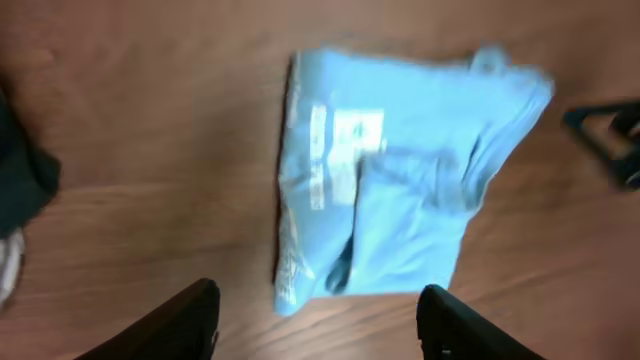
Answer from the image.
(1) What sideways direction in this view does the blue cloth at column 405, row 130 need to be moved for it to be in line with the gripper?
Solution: left
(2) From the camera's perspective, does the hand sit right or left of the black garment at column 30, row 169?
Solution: right
